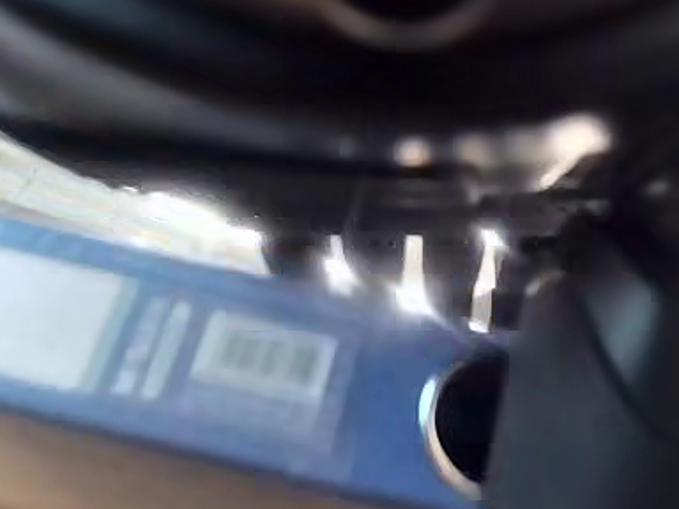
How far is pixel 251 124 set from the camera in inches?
2.04

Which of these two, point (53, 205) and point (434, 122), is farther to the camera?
point (53, 205)

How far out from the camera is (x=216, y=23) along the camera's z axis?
0.160 feet

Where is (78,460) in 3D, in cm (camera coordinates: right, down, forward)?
(-6.7, 5.4, 14.1)

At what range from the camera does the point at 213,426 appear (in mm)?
151

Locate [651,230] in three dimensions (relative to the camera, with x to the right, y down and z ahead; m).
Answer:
(0.028, -0.002, 0.046)

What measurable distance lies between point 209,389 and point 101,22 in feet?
0.416

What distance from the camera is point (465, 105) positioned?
0.163ft

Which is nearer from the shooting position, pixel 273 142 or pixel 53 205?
pixel 273 142

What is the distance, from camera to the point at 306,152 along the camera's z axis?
53mm

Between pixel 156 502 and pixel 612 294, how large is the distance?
5.10 inches

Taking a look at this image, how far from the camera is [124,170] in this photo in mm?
58

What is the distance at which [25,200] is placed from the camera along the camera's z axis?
0.223 meters

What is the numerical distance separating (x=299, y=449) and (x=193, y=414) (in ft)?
0.106

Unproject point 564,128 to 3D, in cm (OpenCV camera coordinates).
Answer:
(2.2, -1.2, 5.2)

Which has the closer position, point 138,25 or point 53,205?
point 138,25

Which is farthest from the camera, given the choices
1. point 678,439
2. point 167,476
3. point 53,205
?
point 53,205

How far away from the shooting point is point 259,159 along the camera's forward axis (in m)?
0.054

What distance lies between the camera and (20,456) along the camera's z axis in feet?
0.463

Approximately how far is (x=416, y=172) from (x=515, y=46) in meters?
0.014

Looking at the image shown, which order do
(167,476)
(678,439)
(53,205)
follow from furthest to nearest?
(53,205)
(167,476)
(678,439)

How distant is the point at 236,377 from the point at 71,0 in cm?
12.8
